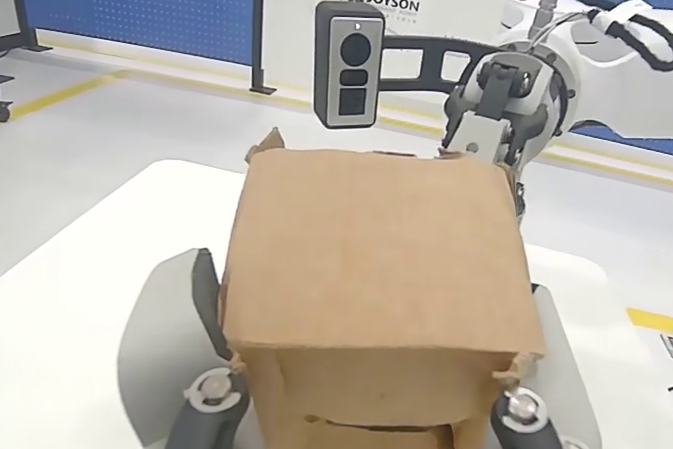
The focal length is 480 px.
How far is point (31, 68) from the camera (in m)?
2.66
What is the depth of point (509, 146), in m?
0.23
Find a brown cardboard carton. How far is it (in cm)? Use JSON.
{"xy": [379, 312], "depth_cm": 9.7}
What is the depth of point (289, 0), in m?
2.65
